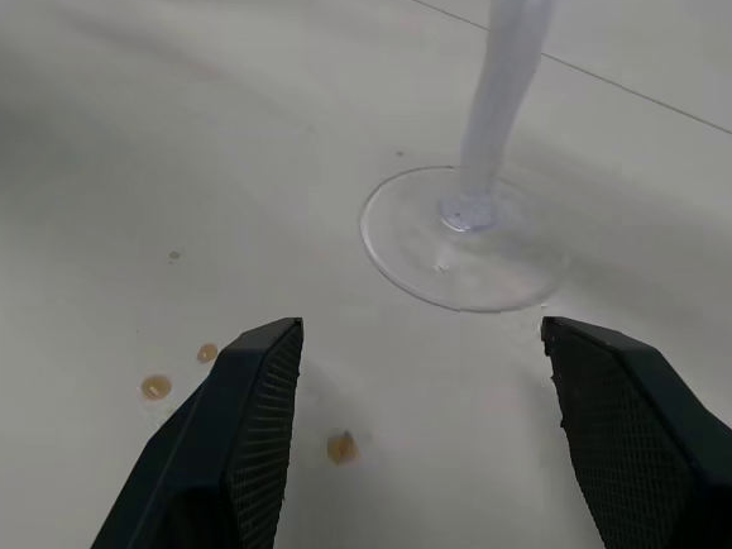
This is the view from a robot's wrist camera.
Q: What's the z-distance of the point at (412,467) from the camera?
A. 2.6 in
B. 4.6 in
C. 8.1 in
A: B
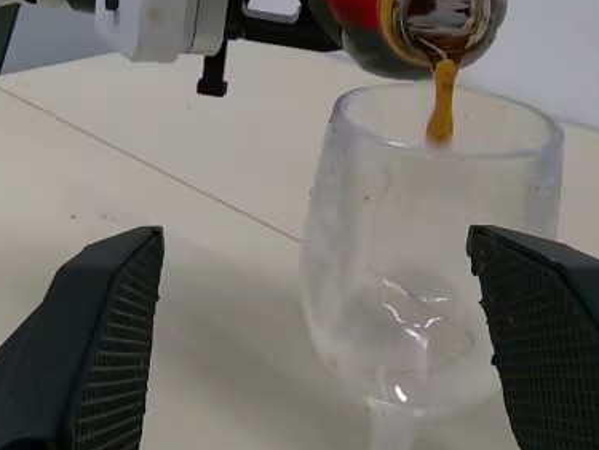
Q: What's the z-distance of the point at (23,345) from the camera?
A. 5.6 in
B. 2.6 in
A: B
